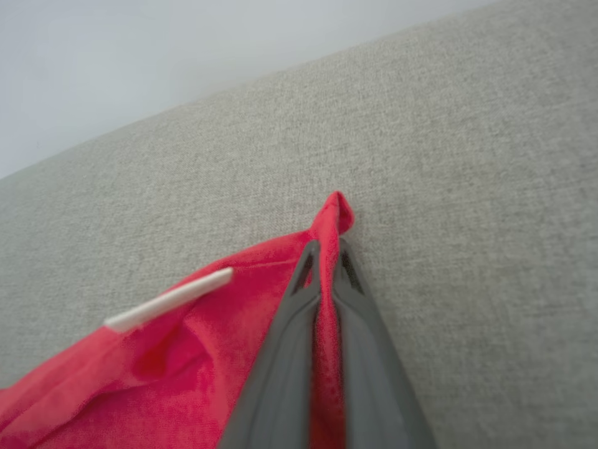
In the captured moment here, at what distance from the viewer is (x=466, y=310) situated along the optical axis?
80 mm

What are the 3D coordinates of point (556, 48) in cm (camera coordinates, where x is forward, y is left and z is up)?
(10.8, -9.8, 6.7)

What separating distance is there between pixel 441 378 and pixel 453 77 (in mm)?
112

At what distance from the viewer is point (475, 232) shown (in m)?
0.088

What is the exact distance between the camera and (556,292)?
7.3cm

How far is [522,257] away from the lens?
0.080 meters

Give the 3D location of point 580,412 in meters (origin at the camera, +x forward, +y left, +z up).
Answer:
(0.061, -0.062, -0.041)

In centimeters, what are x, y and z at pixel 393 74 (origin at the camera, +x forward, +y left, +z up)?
(13.4, -4.3, 6.7)

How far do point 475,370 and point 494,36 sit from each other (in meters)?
0.131

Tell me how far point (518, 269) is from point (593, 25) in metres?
0.108

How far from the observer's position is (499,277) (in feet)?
0.264

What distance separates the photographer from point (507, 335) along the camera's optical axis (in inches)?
2.90

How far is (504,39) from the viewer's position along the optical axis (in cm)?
11.9

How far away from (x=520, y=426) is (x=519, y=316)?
0.025 m

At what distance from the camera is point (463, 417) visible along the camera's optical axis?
2.75 inches

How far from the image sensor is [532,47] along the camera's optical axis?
4.40 inches
